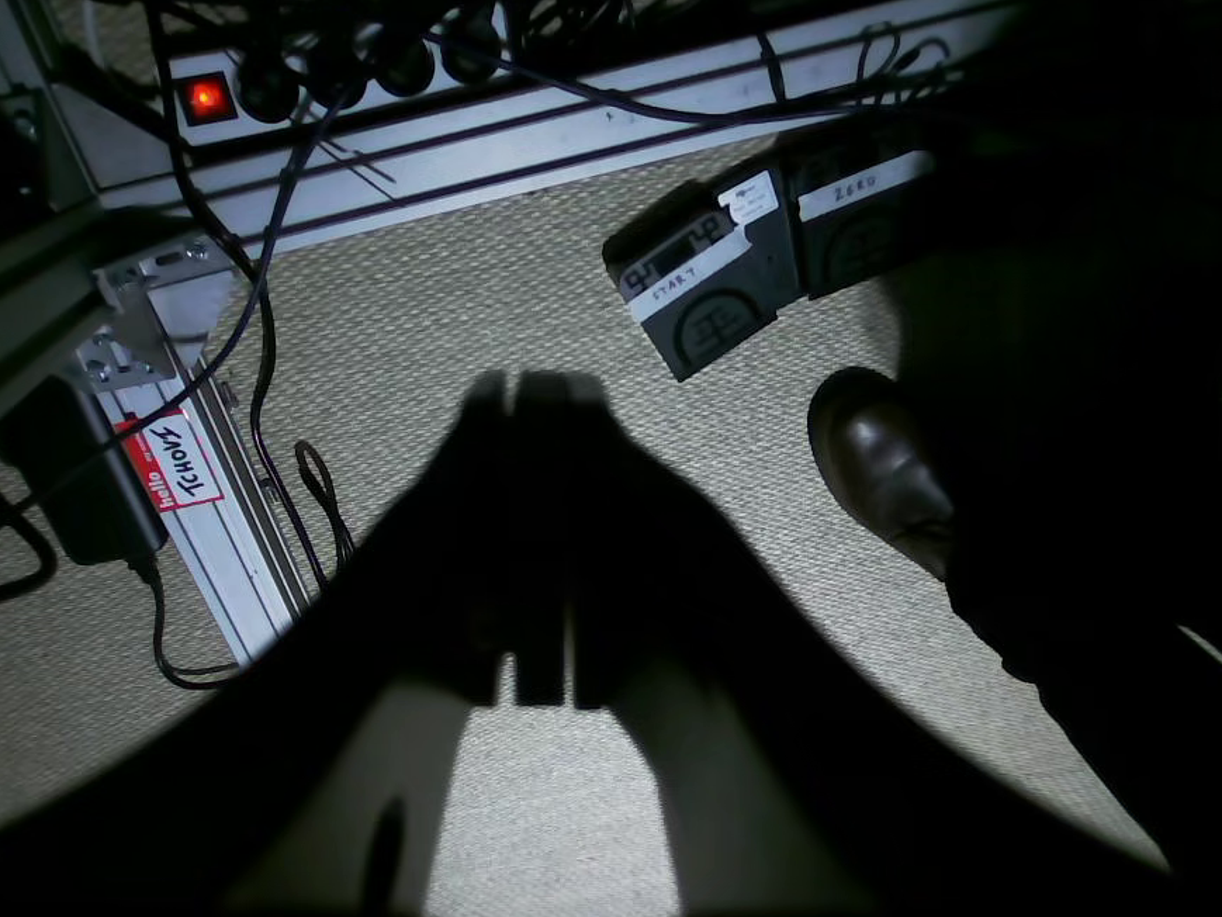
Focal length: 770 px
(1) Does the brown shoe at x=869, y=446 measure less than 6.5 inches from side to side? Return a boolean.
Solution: true
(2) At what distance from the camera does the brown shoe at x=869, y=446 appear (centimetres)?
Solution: 65.5 centimetres
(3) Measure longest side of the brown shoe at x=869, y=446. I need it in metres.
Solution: 0.197 metres
